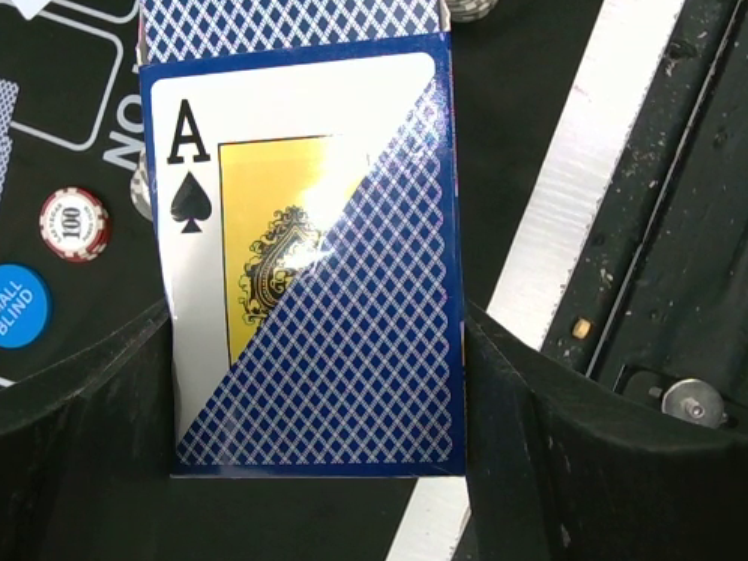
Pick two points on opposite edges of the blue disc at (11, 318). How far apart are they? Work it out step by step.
Real size ≈ 5.0 cm
Opposite edges: (11, 265), (11, 348)
Apparent size = 348 - 265 = 83 px
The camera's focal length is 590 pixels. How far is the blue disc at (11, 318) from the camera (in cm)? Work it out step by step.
Distance from the camera = focal length * real size / apparent size = 590 * 5.0 / 83 = 35.5 cm
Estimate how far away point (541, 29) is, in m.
0.313
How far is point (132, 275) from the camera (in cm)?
34.7
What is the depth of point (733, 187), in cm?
30.4
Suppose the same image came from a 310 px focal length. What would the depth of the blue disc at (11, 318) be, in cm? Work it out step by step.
Distance from the camera = focal length * real size / apparent size = 310 * 5.0 / 83 = 18.7 cm
